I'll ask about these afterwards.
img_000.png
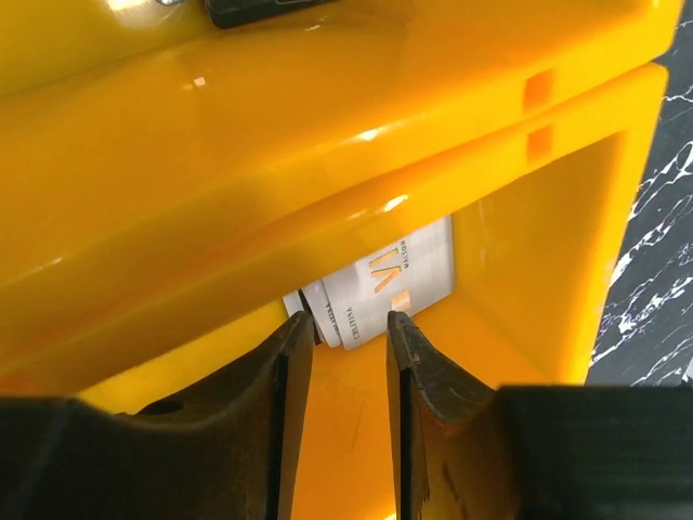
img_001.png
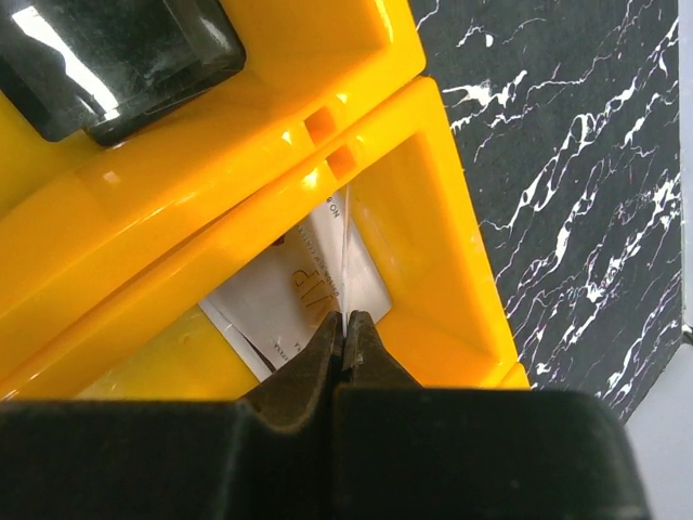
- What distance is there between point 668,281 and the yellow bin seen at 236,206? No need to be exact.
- Approximately 509 millimeters
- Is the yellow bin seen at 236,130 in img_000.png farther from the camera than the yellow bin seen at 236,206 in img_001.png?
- No
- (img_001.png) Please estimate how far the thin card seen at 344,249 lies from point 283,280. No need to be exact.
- Approximately 29 millimeters
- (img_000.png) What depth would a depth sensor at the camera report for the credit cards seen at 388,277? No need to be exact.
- Approximately 173 millimeters
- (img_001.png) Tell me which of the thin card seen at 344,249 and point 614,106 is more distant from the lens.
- Point 614,106
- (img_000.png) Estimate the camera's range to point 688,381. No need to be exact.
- Approximately 551 millimeters
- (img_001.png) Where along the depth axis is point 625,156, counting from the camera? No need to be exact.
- Approximately 342 millimeters
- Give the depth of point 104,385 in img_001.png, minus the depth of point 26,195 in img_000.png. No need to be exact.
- 102 millimeters
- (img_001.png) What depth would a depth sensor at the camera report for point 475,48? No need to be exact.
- Approximately 227 millimeters
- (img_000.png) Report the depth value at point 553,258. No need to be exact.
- Approximately 130 millimeters
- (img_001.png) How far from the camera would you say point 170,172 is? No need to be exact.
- Approximately 100 millimeters
